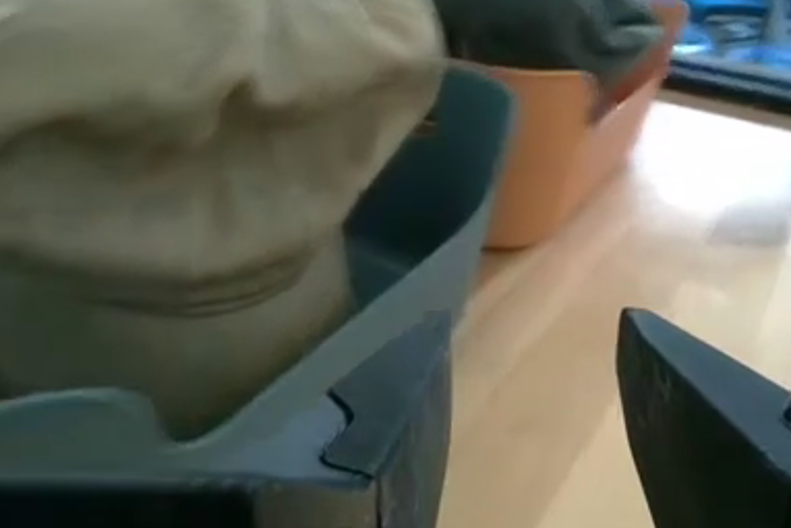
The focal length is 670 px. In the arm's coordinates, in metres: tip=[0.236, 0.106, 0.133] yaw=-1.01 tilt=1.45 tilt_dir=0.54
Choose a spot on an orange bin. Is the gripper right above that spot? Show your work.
Orange bin: pixel (568, 150)
Where the gripper would land: below the picture
Gap right in the picture ≈ 0.060 m
Gap up in the picture ≈ 0.275 m
Picture right, in the arm's axes = (cos(yaw), sin(yaw)) = (cos(-1.01), sin(-1.01)) = (0.532, -0.847)
Picture up, in the arm's axes = (-sin(yaw), cos(yaw)) = (0.847, 0.532)
Move = gap right × picture right + gap up × picture up = 0.060 × (0.532, -0.847) + 0.275 × (0.847, 0.532) = (0.265, 0.095) m
New position = tip + move = (0.236, 0.106) + (0.265, 0.095) = (0.501, 0.201) m
Length of the move = √(0.265² + 0.095²) = 0.282 m
Lined up (within 0.02 m)? 0.282 ≥ 0.02, so no
